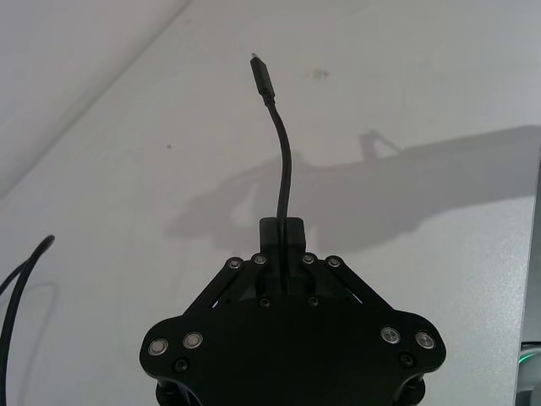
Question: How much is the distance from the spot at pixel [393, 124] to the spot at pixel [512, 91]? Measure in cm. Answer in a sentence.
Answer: Going straight from the spot at pixel [393, 124] to the spot at pixel [512, 91] covers 12.1 cm.

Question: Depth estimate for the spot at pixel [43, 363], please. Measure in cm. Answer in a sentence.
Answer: The range from the camera to the spot at pixel [43, 363] is 28.5 cm.

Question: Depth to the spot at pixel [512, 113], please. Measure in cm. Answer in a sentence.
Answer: Seen from the camera, the spot at pixel [512, 113] lies at a depth of 31.4 cm.

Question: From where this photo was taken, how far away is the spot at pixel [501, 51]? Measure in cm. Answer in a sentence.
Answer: The camera sees the spot at pixel [501, 51] at a depth of 36.5 cm.

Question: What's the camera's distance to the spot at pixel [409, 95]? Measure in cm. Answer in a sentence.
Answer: The range from the camera to the spot at pixel [409, 95] is 35.8 cm.

